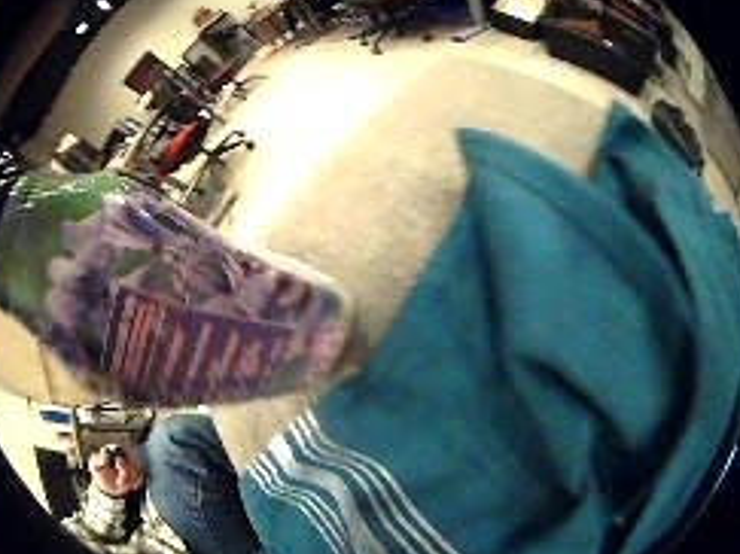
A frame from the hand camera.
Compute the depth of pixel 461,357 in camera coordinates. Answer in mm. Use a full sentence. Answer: The camera is separated from pixel 461,357 by 88 millimetres.
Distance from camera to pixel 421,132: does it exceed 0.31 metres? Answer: no
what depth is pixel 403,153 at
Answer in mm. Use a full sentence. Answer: In camera coordinates, pixel 403,153 has a depth of 152 millimetres.
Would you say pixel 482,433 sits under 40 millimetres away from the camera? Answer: no
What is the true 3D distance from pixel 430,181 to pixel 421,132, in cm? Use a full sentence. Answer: Pixel 421,132 lies at a distance from pixel 430,181 of about 5.3 centimetres.
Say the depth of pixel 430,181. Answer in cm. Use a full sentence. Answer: The distance between the lens and pixel 430,181 is 13.3 centimetres.
